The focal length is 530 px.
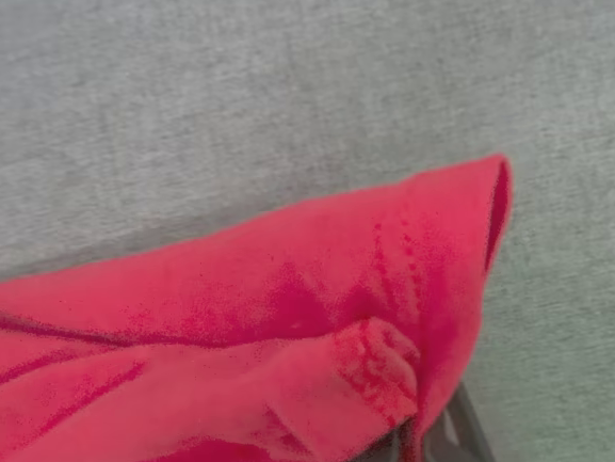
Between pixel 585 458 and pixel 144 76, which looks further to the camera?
pixel 144 76

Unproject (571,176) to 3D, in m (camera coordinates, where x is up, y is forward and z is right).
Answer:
(0.014, 0.123, 0.066)

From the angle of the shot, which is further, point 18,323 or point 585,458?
point 18,323

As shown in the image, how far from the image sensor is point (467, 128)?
132 mm

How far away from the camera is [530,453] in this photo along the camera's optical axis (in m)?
0.116

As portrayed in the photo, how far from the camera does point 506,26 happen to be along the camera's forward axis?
0.134 m

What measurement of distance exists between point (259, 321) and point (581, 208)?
0.275ft

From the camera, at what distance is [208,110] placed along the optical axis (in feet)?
0.499

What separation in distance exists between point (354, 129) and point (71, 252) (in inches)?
3.39

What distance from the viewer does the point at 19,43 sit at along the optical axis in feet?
0.568

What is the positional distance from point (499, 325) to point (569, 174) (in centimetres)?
4.2

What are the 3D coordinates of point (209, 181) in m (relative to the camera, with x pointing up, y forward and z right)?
(0.013, 0.149, -0.026)

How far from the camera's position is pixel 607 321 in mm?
116

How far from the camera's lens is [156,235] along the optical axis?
0.151m

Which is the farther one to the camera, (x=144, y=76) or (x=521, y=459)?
(x=144, y=76)

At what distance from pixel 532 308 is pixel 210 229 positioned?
87 mm

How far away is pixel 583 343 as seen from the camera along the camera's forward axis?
11.7 centimetres

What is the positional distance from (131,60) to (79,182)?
0.037 m

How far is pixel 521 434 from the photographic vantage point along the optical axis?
0.386ft

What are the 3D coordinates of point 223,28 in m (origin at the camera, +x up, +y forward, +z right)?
(0.055, 0.155, -0.022)

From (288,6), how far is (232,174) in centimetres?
4.8
